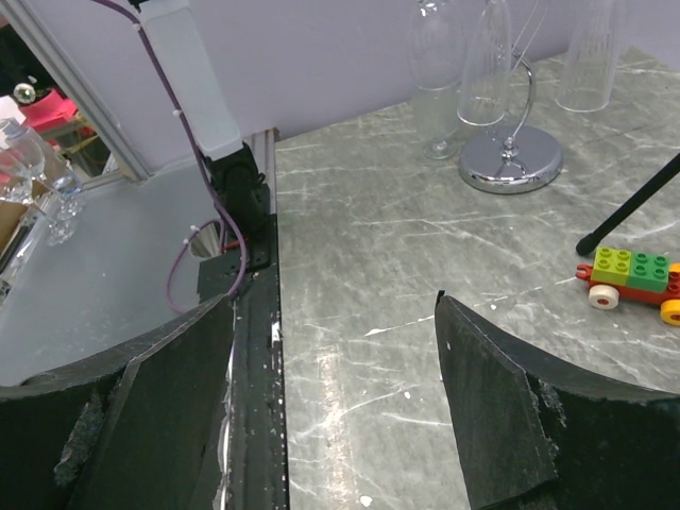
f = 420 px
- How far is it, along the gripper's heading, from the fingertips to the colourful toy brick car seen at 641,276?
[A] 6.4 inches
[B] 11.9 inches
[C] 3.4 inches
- [A] 6.4 inches
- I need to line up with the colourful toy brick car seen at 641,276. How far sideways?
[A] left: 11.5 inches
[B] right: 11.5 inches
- [B] right: 11.5 inches
